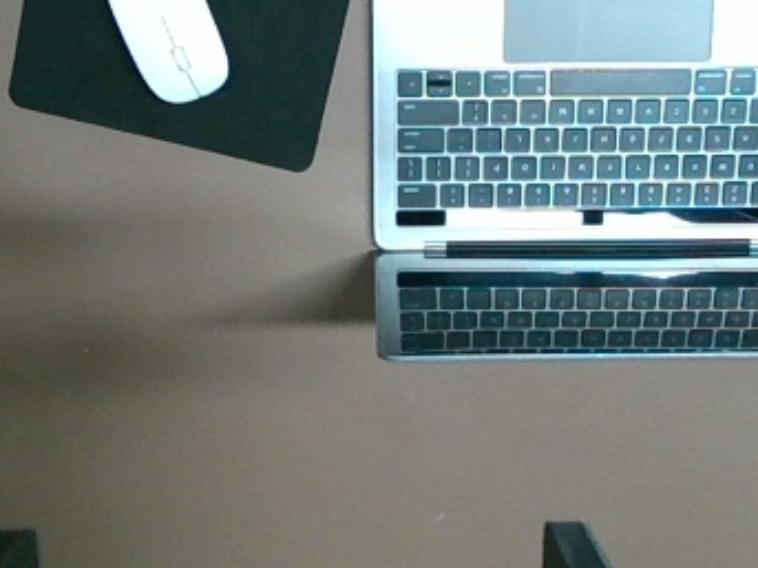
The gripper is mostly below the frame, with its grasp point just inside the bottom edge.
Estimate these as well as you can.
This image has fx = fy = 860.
planar TCP move to the keyboard at <591, 140>: Right: 167 mm, up: 80 mm
the keyboard at <591, 140> axial distance ahead of gripper: 404 mm
